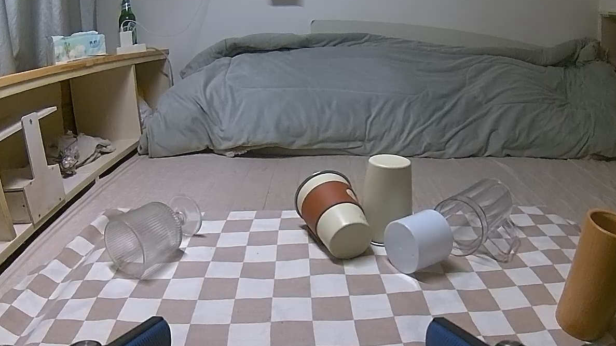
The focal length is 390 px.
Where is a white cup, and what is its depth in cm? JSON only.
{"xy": [418, 240], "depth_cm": 40.3}
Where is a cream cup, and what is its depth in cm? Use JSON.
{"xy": [387, 189], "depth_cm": 47.5}
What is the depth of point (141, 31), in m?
1.30
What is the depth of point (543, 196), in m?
0.82
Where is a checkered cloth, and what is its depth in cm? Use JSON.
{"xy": [247, 308], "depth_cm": 38.7}
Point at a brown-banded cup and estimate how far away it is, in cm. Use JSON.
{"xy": [335, 215], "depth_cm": 45.6}
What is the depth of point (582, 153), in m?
1.08
